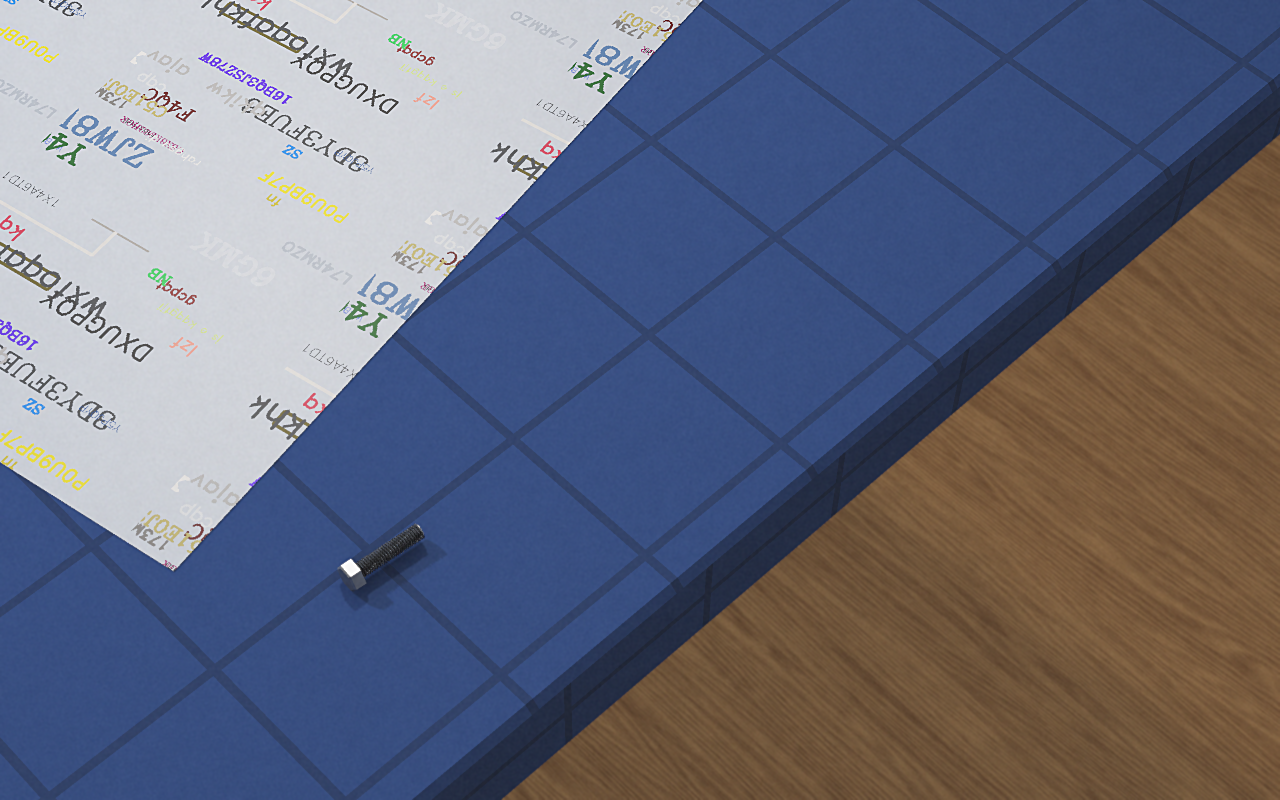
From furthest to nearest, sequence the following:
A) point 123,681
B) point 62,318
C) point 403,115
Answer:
point 403,115 → point 62,318 → point 123,681

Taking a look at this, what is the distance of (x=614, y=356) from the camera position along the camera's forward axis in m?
0.55

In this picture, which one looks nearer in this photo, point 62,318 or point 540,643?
point 540,643

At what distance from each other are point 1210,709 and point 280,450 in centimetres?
105.9

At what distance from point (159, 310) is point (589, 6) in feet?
0.47

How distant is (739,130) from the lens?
0.59 m

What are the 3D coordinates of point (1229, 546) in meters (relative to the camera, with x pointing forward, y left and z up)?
(1.550, -0.388, -0.096)

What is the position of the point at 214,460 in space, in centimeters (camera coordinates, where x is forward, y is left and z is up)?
(53.2, 9.6, -1.4)

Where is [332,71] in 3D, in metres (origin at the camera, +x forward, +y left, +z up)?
(0.602, 0.079, 0.084)

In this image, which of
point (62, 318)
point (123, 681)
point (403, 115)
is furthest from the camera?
point (403, 115)

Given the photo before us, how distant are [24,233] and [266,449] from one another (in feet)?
0.29

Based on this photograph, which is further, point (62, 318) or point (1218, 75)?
point (1218, 75)

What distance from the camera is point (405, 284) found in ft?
1.84

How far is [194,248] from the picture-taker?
22.35 inches

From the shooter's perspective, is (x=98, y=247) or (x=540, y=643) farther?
(x=98, y=247)

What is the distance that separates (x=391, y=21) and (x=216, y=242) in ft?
0.27

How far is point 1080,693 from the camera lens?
1485 millimetres

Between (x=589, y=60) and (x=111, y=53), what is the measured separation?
123 millimetres

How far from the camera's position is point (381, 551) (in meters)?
0.51

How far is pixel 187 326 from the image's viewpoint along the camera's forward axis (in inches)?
21.81

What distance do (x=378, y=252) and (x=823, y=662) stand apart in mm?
967

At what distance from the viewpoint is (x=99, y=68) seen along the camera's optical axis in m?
0.60

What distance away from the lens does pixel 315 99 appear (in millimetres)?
596
